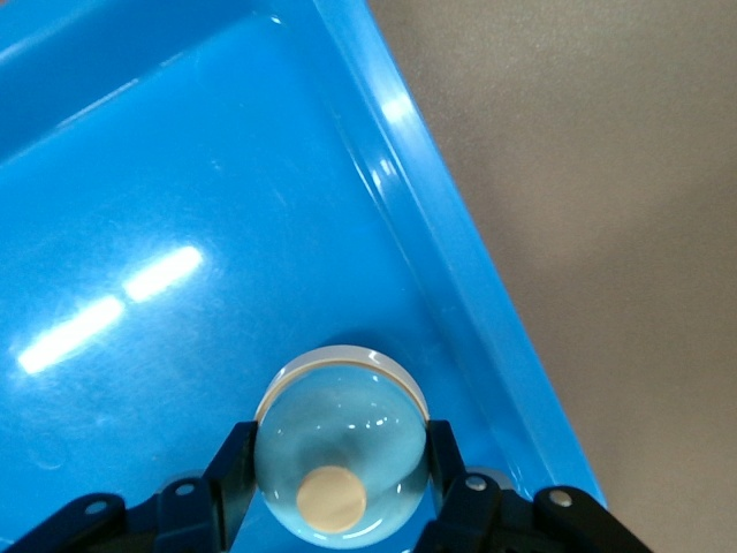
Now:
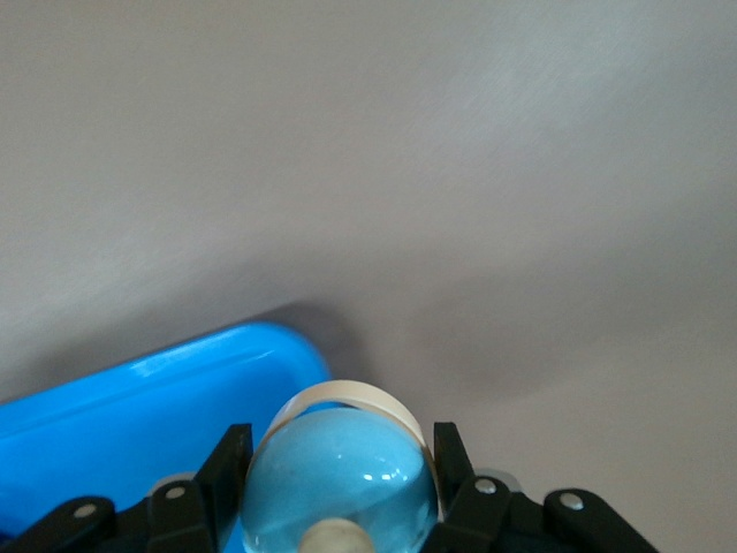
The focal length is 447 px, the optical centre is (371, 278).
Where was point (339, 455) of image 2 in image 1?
moved
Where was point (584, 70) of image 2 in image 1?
out of view
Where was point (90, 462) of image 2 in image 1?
[0, 264]
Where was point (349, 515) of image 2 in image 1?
moved
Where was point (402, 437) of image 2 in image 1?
moved
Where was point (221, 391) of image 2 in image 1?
[193, 90]
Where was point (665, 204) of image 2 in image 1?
out of view
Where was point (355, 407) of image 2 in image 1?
moved
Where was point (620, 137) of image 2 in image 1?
out of view
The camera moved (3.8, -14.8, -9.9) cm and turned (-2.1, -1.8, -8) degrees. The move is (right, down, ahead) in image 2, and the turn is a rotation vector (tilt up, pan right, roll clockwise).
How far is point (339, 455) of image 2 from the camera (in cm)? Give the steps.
In image 1: it moved, so can't triangulate
Depth by eye ≈ 11.9 cm
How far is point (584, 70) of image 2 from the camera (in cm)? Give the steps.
In image 1: out of view, so can't triangulate
Depth by eye ≈ 21.5 cm
